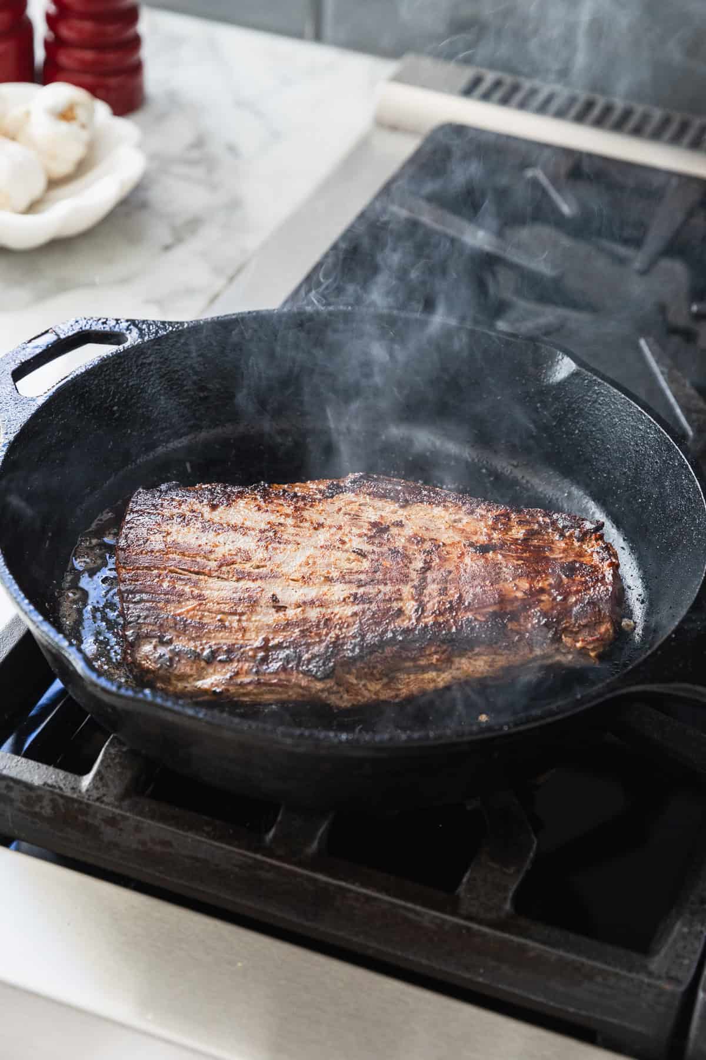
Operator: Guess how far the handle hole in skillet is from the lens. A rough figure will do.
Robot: ~747 mm.
